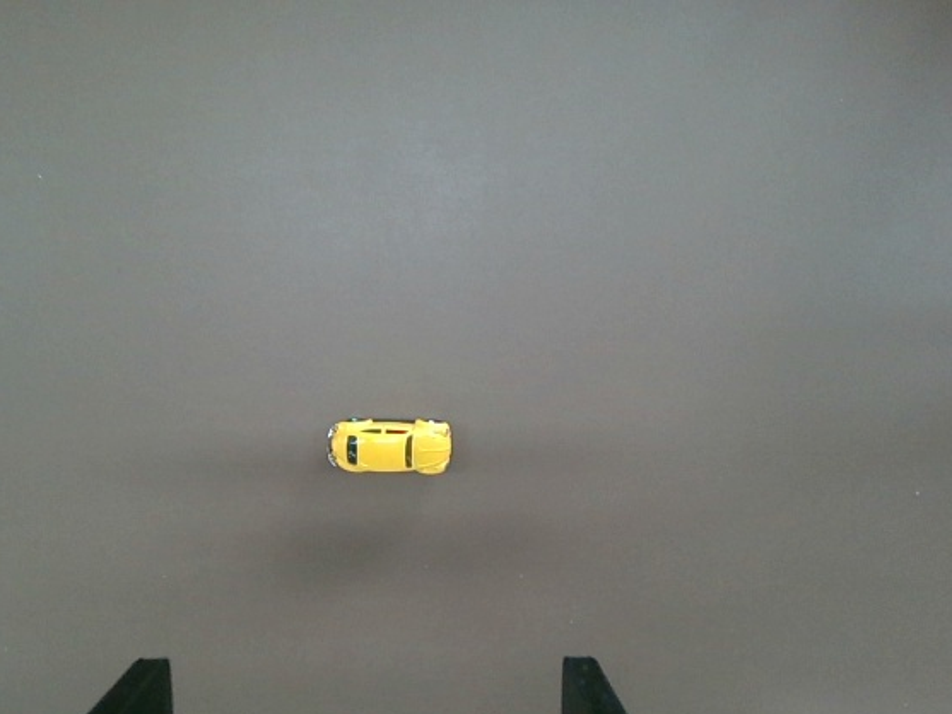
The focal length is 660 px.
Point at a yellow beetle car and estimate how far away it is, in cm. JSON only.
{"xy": [364, 444], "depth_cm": 57.2}
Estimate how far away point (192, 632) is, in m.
0.637
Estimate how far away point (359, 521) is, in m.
0.619
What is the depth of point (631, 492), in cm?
61.4
